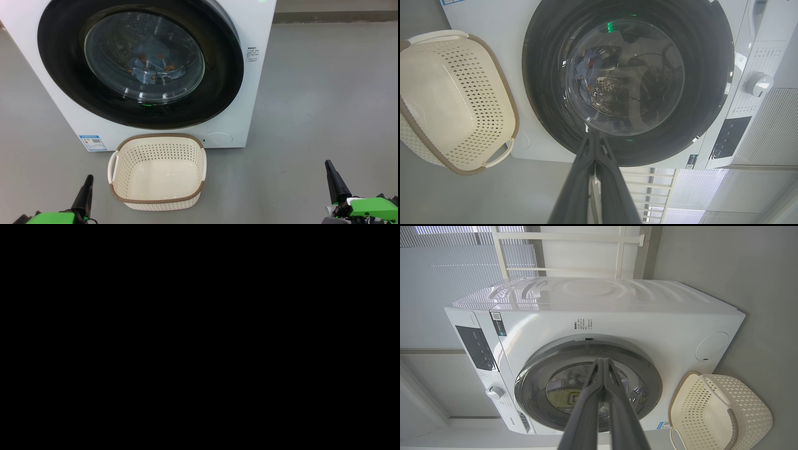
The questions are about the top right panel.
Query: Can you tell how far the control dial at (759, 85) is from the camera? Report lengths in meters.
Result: Roughly 0.311 meters.
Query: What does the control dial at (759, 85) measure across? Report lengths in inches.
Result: 1.9 inches, roughly.
